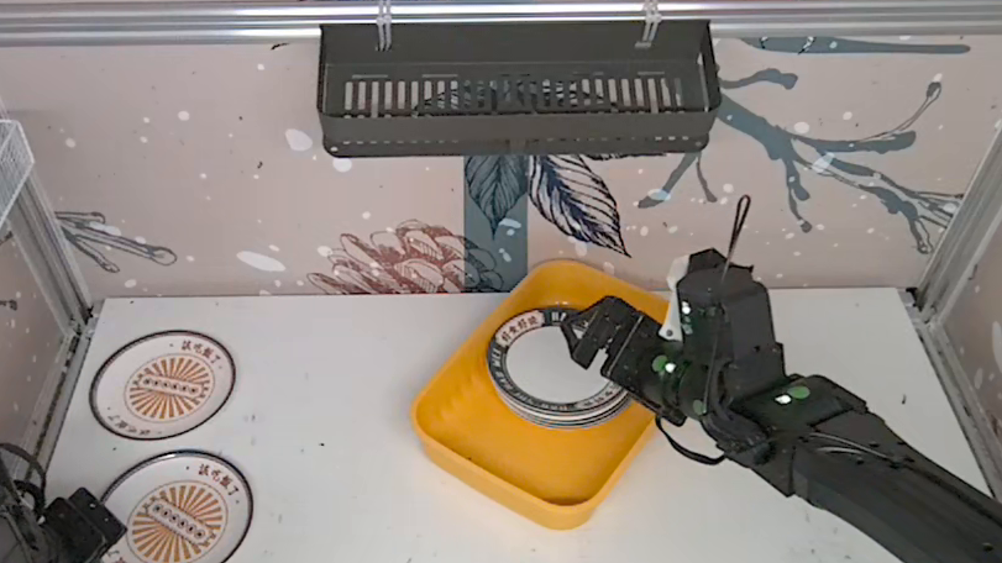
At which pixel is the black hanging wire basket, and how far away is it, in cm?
(382, 90), 95.1 cm
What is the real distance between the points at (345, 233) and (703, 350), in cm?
64.2
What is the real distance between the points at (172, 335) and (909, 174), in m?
0.959
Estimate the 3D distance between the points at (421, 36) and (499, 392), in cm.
40.9
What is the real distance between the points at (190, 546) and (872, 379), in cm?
86.0
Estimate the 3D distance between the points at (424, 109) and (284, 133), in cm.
17.1
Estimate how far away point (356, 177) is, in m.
1.128
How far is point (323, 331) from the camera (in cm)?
119.4
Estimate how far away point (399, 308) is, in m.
1.248
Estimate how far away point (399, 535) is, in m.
0.991
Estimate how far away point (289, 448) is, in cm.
107.6
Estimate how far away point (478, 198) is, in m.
1.152
